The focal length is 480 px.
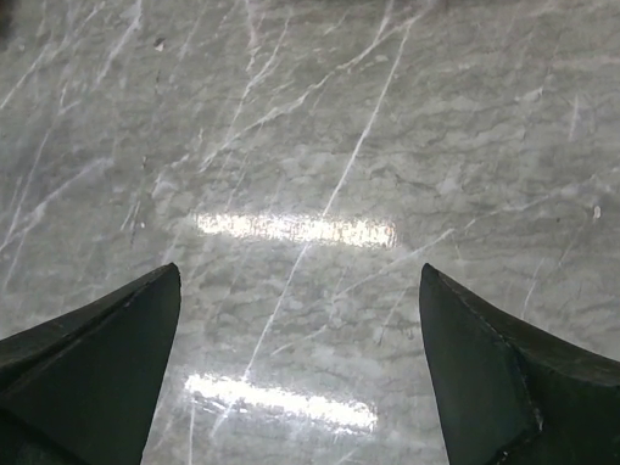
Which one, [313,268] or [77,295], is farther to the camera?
[77,295]

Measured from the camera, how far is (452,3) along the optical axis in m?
0.33

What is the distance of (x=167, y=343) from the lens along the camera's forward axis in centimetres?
13.9

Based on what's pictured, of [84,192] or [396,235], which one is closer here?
[396,235]

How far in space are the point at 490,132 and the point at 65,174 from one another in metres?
0.36

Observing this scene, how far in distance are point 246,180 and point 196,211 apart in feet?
0.16

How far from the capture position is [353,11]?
354mm

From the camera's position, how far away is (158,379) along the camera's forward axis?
0.13 m

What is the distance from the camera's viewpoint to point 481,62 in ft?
1.03

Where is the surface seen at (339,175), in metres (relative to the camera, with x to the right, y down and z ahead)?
(0.021, -0.040, 0.340)

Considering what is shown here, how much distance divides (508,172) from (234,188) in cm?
19.7

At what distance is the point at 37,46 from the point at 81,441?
0.50 metres

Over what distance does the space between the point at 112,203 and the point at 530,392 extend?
398 millimetres

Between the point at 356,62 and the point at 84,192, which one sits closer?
the point at 356,62

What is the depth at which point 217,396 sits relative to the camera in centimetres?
35.1

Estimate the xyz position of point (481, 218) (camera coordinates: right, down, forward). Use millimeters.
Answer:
(109, -9, 302)

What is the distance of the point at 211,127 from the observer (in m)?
0.39

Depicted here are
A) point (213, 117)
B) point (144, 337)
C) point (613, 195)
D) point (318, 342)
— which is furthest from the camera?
point (213, 117)

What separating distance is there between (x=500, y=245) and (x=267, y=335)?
169mm

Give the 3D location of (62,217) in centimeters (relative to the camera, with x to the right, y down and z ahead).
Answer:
(-22.2, -1.4, 43.0)

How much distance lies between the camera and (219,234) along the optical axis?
1.211 ft

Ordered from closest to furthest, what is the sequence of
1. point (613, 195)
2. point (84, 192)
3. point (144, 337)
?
point (144, 337)
point (613, 195)
point (84, 192)

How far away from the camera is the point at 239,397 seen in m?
0.34
